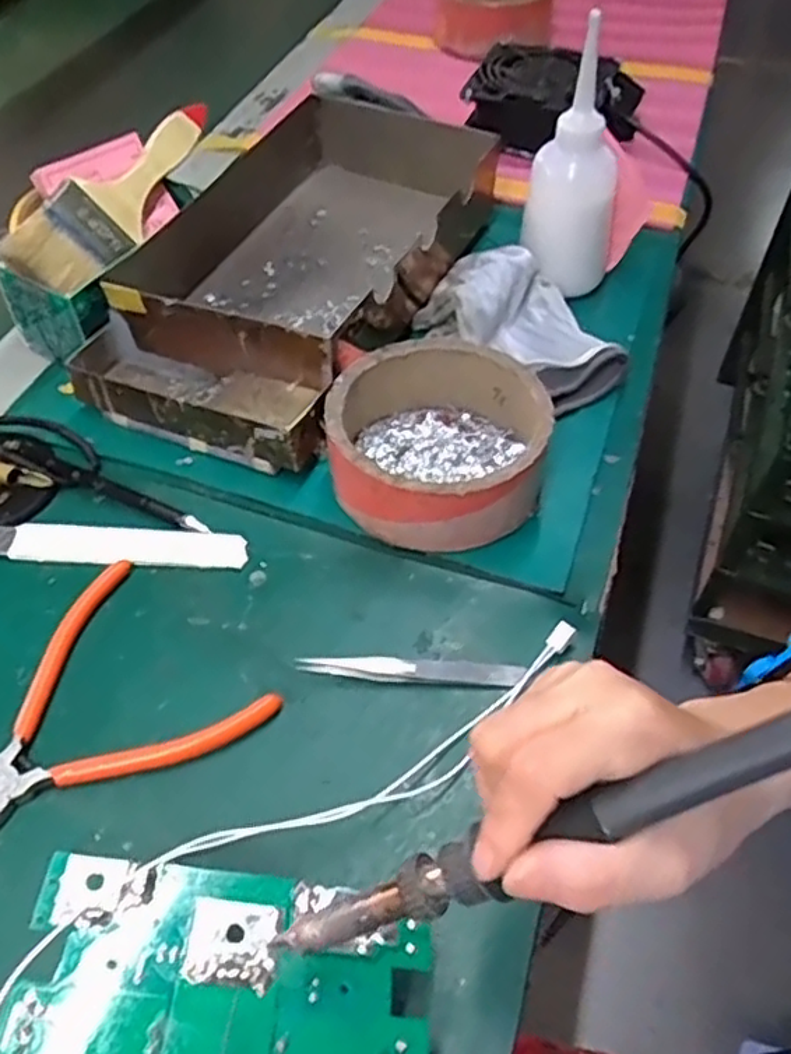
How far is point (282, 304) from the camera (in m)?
0.532
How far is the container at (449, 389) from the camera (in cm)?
45.6
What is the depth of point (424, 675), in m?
0.388
